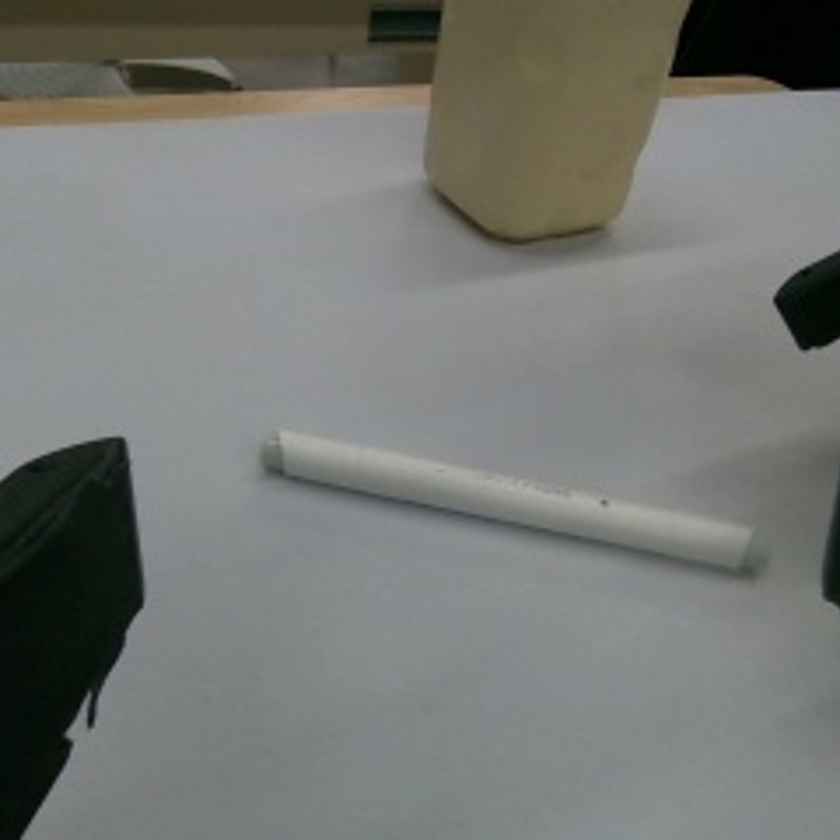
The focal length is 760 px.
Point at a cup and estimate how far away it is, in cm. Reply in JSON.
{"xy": [551, 106], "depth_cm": 30.1}
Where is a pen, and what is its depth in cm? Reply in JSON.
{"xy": [509, 502], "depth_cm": 21.7}
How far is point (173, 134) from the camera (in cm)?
40.0
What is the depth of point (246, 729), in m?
0.167
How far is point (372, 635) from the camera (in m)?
0.189
